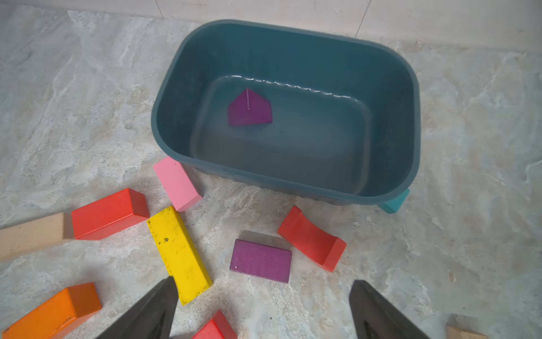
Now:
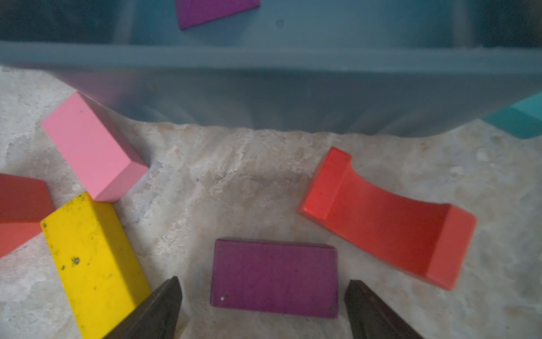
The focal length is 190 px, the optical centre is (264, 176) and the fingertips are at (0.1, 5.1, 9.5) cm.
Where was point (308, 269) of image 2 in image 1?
[277, 259]
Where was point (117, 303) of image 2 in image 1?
[188, 260]
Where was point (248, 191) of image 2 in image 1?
[253, 217]
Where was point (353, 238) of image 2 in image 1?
[299, 247]
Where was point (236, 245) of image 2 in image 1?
[245, 243]
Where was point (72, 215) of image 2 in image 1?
[164, 217]
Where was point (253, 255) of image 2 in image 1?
[252, 249]
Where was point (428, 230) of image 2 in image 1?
[328, 247]
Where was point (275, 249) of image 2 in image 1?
[263, 247]
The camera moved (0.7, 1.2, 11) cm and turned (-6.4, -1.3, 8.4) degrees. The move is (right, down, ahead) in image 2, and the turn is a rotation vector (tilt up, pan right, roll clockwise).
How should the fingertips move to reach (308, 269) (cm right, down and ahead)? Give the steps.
Match in image 1: (277, 259)
Lens distortion: small, but non-square pixels can throw off triangulation
Depth by eye ≈ 9.0 cm
Right of the camera ≈ 2.1 cm
Down from the camera ≈ 4.1 cm
Offset = (right, down, depth) - fingertips = (2.1, 4.1, 9.0) - (0.1, 5.1, 9.5) = (2.0, -1.0, -0.5) cm
Between the fingers? maybe
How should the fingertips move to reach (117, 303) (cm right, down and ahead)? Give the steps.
Match in image 1: (188, 260)
Lens distortion: small
Without the rotation = (188, 260) rotated by (6.4, 1.3, -8.4) degrees = (207, 244)
Shift in x = 207 - 117 = 90 px
Pixels from centre = 207 - 264 = -57 px
Depth = (focal length × move right - pixels from centre × move ahead) / shift = (190 × 0.7 - (-57) × 11) / 90 = (133 - (-627)) / 90 = 760 / 90 = 8.4 cm
Right of the camera ≈ -6.5 cm
Down from the camera ≈ 5.2 cm
Offset = (right, down, depth) - fingertips = (-6.5, 5.2, 8.4) - (0.1, 5.1, 9.5) = (-6.6, 0.1, -1.1) cm
Between the fingers? no
